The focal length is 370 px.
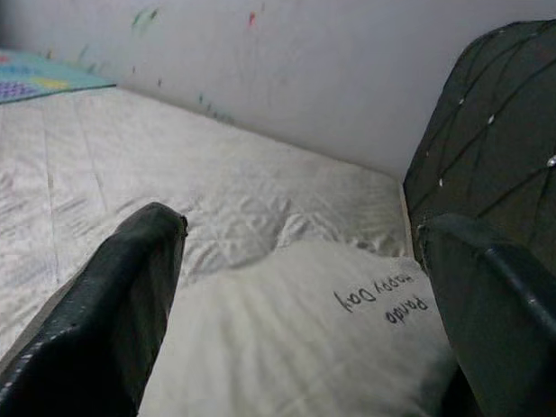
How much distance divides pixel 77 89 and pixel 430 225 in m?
1.483

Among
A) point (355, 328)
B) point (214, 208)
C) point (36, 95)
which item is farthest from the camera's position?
point (36, 95)

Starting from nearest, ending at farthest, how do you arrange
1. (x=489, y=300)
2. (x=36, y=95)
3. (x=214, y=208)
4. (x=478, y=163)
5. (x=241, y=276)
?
(x=489, y=300) → (x=241, y=276) → (x=478, y=163) → (x=214, y=208) → (x=36, y=95)

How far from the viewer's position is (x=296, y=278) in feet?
1.498

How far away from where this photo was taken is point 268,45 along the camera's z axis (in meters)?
1.254

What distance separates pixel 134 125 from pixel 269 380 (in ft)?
3.339

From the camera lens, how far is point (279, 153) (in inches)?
48.40

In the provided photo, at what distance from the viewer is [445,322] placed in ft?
0.304

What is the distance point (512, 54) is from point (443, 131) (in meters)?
0.265

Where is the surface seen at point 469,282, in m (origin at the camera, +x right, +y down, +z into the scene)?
(0.041, 0.016, 0.079)

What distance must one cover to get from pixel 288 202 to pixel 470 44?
27.56 inches

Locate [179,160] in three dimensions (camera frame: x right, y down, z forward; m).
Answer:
(-0.267, -0.130, 1.004)

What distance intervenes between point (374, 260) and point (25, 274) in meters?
0.516

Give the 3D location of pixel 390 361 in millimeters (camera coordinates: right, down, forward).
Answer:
(111, 151, 363)

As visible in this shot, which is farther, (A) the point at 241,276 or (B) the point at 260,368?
(A) the point at 241,276

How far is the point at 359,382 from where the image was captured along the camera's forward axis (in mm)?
332

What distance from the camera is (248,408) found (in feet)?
0.976

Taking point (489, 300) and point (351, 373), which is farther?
point (351, 373)

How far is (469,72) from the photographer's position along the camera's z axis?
3.025 feet

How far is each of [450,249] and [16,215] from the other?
2.499 feet

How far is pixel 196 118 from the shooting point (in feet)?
4.407

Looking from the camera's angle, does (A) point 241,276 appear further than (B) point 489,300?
Yes

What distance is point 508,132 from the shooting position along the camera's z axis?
603mm
